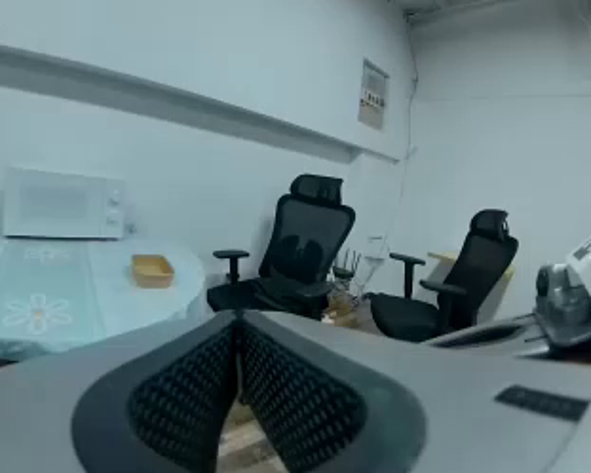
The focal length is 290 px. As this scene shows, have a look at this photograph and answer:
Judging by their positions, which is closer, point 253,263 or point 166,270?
point 166,270

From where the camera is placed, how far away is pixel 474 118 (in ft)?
8.07

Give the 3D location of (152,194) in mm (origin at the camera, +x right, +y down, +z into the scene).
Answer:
(-759, -206, 1400)

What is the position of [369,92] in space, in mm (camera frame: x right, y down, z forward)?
(707, -1252, 2372)

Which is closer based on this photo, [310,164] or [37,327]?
[37,327]

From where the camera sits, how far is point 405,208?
2.98 meters

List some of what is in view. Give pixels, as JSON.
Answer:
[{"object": "small container", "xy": [152, 270]}]

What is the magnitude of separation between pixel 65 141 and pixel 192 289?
3.176 ft

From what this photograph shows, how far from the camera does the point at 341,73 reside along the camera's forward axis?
6.607ft

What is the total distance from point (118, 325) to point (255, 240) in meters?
1.48

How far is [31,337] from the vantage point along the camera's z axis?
15.63 inches

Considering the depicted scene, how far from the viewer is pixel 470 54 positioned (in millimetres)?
2369

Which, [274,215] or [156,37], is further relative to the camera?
[274,215]

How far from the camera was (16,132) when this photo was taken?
827 millimetres

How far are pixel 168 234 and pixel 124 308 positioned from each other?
39.03 inches

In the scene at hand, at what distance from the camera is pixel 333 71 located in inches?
76.69

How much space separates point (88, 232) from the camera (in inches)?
35.55

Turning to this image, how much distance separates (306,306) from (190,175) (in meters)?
0.95
